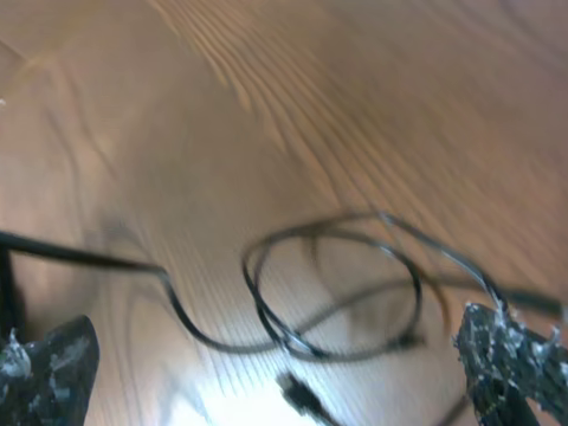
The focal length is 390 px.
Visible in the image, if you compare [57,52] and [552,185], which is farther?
[57,52]

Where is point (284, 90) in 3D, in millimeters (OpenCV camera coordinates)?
(0, -134, 419)

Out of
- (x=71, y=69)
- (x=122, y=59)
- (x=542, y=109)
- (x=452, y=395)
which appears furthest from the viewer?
(x=71, y=69)

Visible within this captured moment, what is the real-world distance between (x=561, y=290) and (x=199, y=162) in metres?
0.346

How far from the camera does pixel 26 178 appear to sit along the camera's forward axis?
1.919 ft

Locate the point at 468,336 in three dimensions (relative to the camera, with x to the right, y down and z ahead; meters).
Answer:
(0.042, 0.028, 0.089)

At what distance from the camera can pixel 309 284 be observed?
0.325m

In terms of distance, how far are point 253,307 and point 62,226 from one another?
1.055 feet

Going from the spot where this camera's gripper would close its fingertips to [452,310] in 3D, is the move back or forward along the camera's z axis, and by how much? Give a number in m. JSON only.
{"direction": "forward", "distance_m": 0.180}

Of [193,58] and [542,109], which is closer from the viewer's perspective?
[542,109]

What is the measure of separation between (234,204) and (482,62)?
0.844ft

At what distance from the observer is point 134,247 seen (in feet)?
1.403

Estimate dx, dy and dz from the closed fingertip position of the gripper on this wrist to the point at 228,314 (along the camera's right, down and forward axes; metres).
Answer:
(-0.046, 0.057, 0.252)

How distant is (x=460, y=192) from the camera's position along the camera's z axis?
0.991 ft

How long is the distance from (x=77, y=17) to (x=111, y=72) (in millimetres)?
239

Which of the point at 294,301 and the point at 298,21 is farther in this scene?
the point at 298,21

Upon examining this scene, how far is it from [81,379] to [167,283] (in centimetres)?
31.3

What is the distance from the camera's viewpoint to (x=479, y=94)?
0.325m

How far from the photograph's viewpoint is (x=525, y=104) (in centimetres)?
30.7

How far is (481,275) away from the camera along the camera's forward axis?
276 mm

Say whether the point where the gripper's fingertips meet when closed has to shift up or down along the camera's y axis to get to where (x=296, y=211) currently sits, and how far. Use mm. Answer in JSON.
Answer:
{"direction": "up", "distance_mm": 36}

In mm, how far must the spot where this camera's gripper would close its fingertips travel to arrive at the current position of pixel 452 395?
216

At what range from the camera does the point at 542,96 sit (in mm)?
303

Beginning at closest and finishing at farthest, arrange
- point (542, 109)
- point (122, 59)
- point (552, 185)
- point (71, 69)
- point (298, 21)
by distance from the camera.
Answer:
point (552, 185) → point (542, 109) → point (298, 21) → point (122, 59) → point (71, 69)

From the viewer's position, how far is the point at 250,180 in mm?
393

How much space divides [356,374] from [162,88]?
430mm

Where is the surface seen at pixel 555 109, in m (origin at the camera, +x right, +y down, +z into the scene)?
(0.205, -0.078, 0.296)
